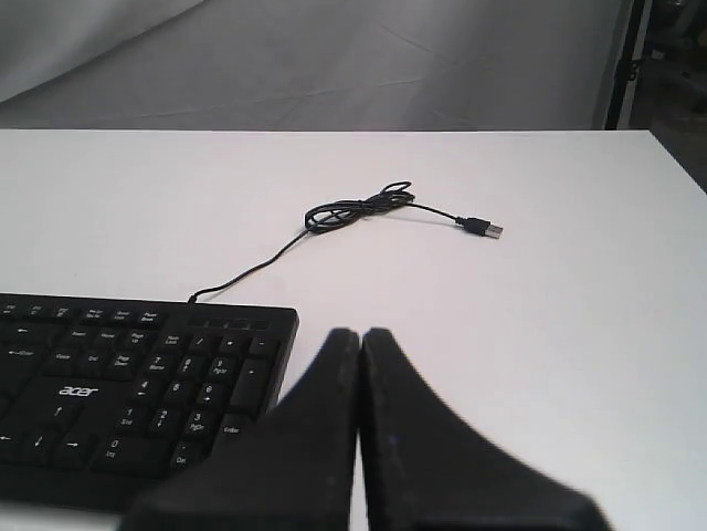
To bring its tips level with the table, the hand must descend 171 mm.
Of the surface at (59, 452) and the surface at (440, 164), the surface at (59, 452) is higher.
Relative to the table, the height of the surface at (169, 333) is 26 mm.
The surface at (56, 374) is 24 mm above the table.
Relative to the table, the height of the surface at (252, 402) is 24 mm.
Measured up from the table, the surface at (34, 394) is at 23 mm.
